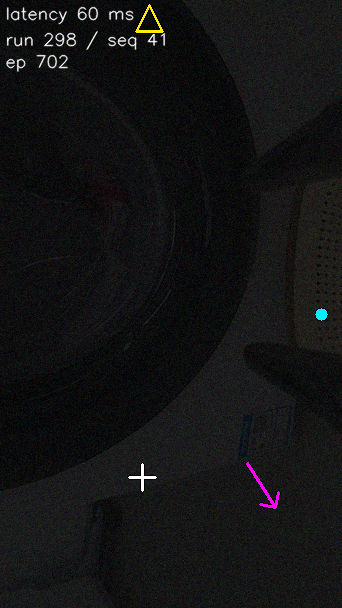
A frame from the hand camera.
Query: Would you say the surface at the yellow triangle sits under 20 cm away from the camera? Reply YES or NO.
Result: NO.
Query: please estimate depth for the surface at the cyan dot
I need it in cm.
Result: 44.6
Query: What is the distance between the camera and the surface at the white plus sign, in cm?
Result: 40.9
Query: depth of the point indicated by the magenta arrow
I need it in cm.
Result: 59.7
